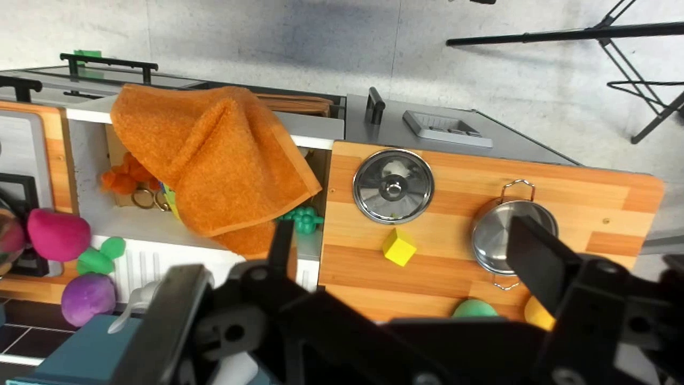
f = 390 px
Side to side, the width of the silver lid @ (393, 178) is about 10 centimeters.
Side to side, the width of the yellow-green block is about 4 centimeters.
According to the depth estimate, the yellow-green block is 49 centimeters from the camera.
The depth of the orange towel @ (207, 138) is 46 centimeters.
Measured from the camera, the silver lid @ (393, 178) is 48 centimeters away.
